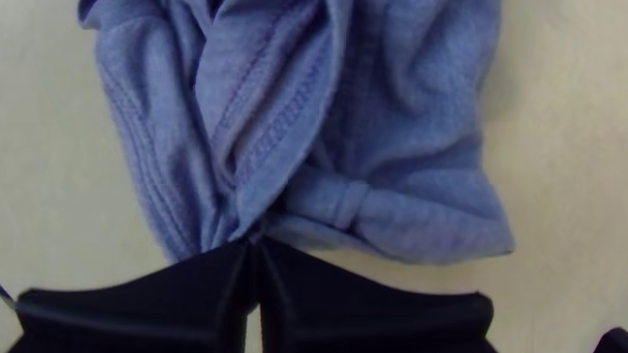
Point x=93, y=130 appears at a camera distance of 0.175 meters.
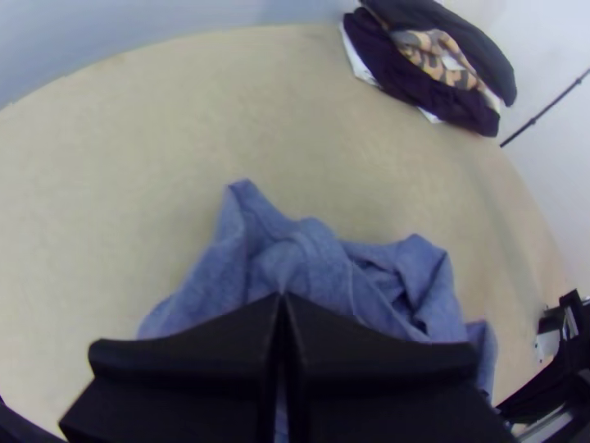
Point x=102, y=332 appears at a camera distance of 0.151 meters.
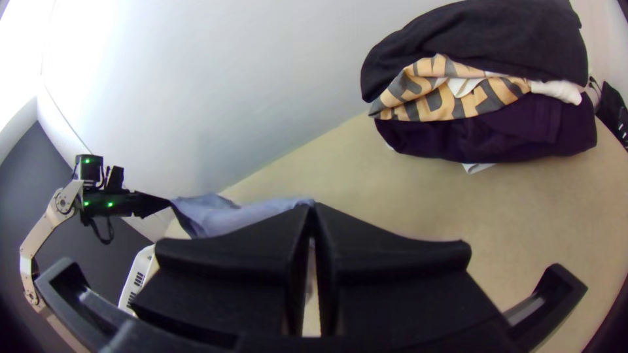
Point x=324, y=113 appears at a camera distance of 0.611 meters.
